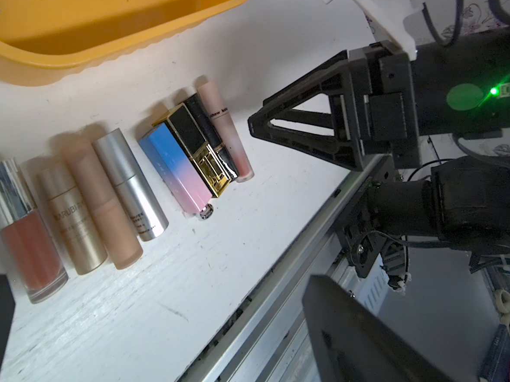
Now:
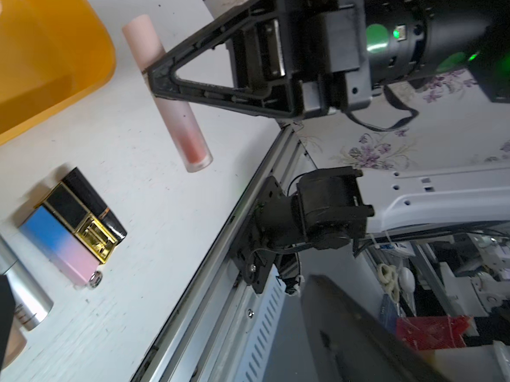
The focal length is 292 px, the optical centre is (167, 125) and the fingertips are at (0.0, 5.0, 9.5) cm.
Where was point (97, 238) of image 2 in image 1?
[212, 170]
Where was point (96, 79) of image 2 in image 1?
out of view
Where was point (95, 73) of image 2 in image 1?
out of view
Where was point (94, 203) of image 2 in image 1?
[210, 135]
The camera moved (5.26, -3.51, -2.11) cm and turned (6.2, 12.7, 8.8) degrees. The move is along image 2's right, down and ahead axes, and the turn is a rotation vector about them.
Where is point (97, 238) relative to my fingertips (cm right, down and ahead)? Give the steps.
Same point in image 1: (212, 170)
Lens distortion: small
Corrected for the turn = (212, 170) rotated by (-6.2, -12.7, -8.8) degrees = (156, 200)
Parallax in x = 156 − 97 = 59 px
Pixels from centre = 156 − 167 = -11 px
Depth = (focal length × move right − pixels from centre × move ahead) / parallax = (292 × 5.26 − (-11) × (-2.11)) / 59 = (1535.92 − 23.21) / 59 = 1512.71 / 59 = 25.6 cm
Right of the camera ≈ -6.2 cm
Down from the camera ≈ 9.2 cm
Offset = (right, down, depth) − fingertips = (-6.2, 9.2, 25.6) − (0.0, 5.0, 9.5) = (-6.2, 4.2, 16.1) cm
Between the fingers? no
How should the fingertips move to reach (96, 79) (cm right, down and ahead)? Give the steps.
Same point in image 1: out of view, so can't triangulate
Depth by eye ≈ 30.0 cm
Right of the camera ≈ -7.4 cm
Down from the camera ≈ -4.5 cm
Offset = (right, down, depth) − fingertips = (-7.4, -4.5, 30.0) − (0.0, 5.0, 9.5) = (-7.4, -9.5, 20.5) cm
Between the fingers? no
